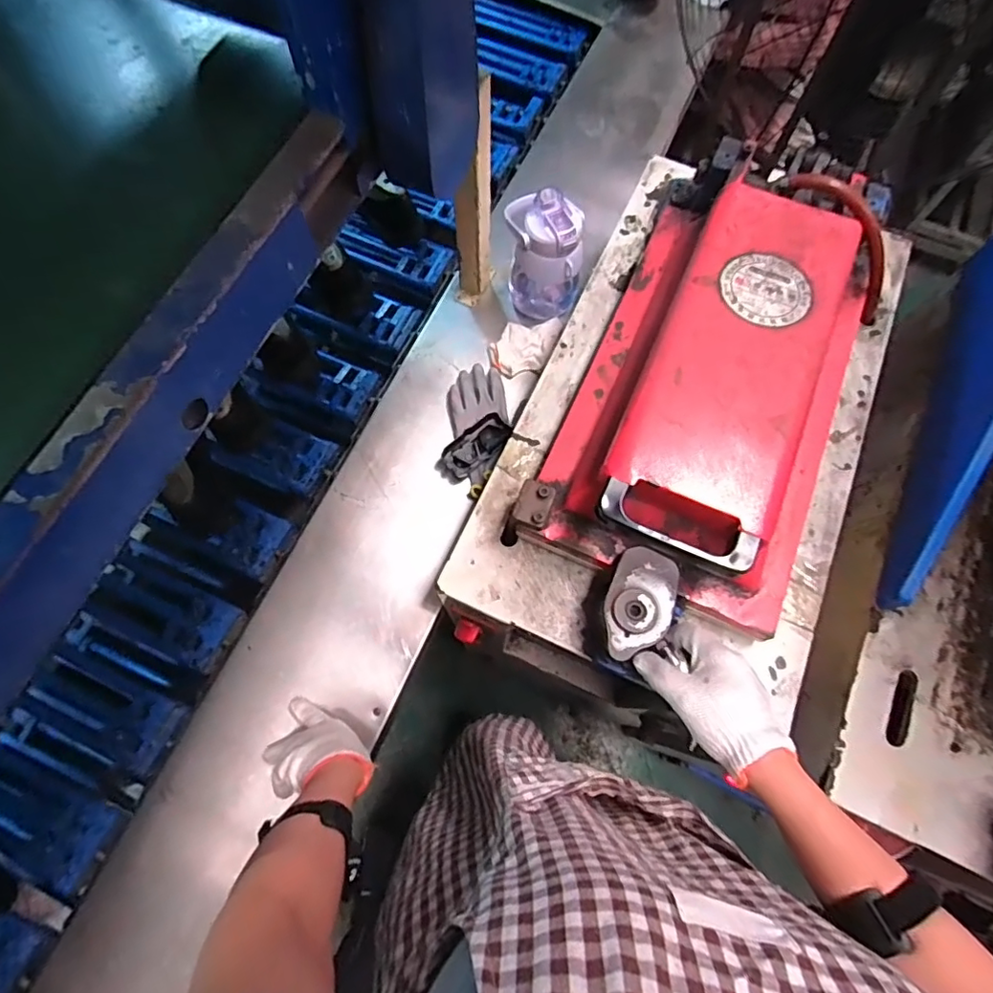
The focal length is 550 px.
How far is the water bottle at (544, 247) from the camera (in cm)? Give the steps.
Edges: (542, 189), (549, 321)
Real size ≈ 20.8 cm
Apparent size = √((549 − 542)² + (321 − 189)²) = 132 px
Distance from the camera = focal length × real size ÷ apparent size = 550 × 20.8 ÷ 132 = 86.7 cm
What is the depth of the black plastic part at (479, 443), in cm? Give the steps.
Edges: (504, 420), (447, 478)
Real size ≈ 12.3 cm
Apparent size = √((504 − 447)² + (478 − 420)²) = 81 px
Distance from the camera = focal length × real size ÷ apparent size = 550 × 12.3 ÷ 81 = 83.5 cm
